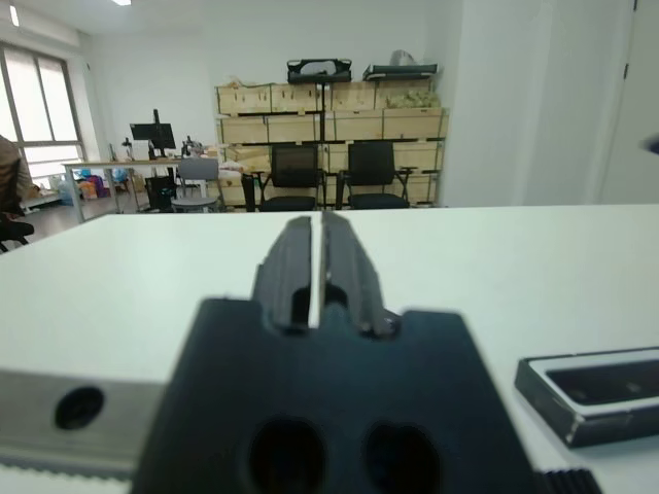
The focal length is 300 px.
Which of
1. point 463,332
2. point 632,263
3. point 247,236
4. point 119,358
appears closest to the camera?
point 463,332

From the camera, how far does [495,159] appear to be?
8.939 ft

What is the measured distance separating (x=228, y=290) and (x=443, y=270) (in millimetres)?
263

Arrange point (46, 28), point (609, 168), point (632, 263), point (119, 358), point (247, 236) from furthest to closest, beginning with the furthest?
point (46, 28) > point (609, 168) > point (247, 236) > point (632, 263) > point (119, 358)

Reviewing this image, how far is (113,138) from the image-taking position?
452.7 cm

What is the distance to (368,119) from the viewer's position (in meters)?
2.953

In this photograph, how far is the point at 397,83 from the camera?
2888mm

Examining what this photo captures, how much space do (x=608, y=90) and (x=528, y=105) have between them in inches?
22.68

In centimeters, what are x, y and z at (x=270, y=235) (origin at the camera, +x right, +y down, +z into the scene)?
(-7.9, -2.5, 54.3)

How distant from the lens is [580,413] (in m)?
0.149

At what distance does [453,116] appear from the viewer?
264.3 centimetres

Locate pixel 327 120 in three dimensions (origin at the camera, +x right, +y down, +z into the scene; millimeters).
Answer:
(135, -1271, 3004)

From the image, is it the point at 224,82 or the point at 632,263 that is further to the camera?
the point at 224,82

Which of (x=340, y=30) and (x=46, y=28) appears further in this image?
(x=46, y=28)

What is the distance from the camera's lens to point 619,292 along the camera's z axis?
31.1 centimetres

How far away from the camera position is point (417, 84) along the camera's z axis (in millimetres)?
2888

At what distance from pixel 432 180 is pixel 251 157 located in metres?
1.855

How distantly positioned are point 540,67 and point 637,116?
0.795 metres

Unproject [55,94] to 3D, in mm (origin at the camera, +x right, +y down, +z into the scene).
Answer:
(-3655, -2188, 4180)

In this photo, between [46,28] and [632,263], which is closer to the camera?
[632,263]

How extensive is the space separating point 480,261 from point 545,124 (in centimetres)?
288.5

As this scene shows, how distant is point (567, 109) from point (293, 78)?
233.1 cm

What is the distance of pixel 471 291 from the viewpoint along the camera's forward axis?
0.324m
